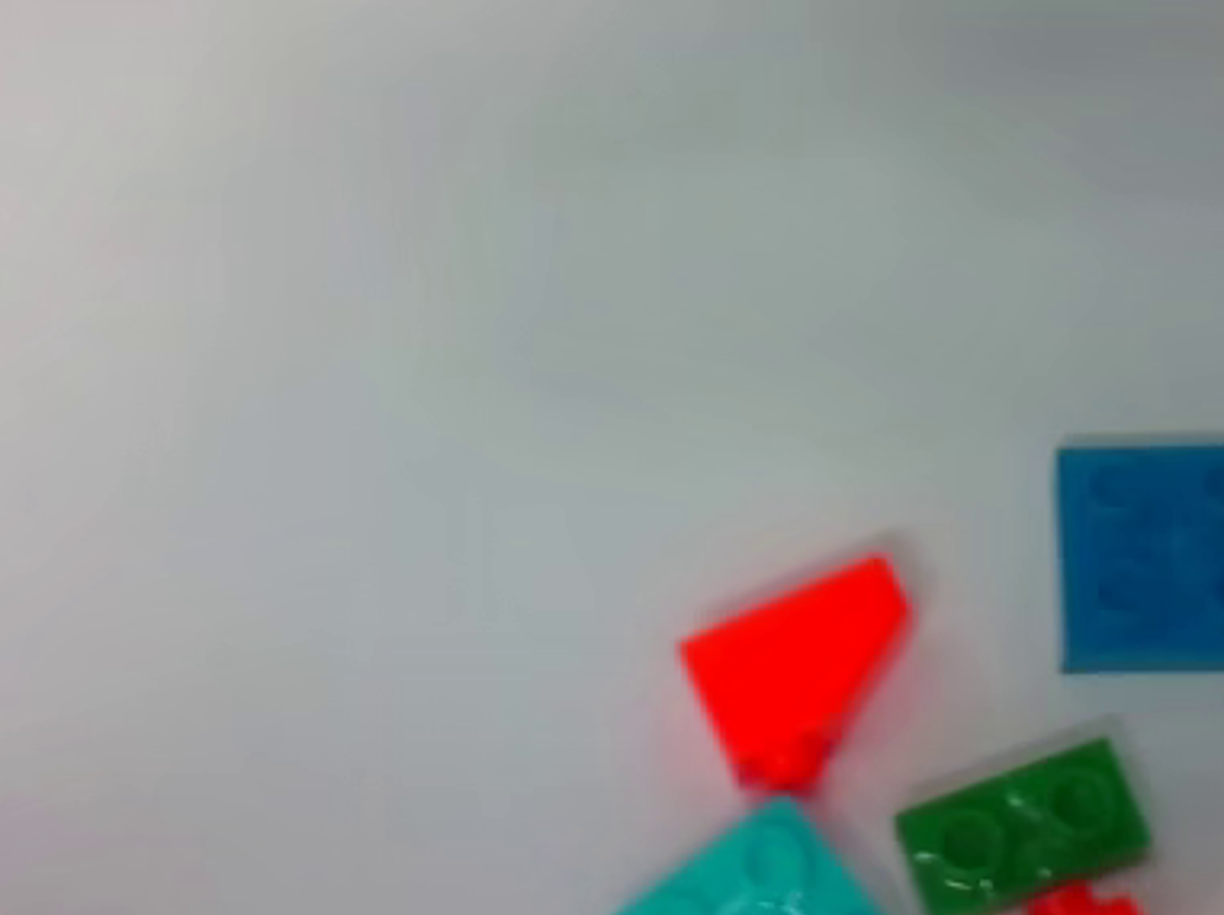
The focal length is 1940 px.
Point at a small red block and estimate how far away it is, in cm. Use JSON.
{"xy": [779, 672], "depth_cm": 25.8}
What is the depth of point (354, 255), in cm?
30.1
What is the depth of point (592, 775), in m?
0.267
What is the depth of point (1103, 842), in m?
0.254
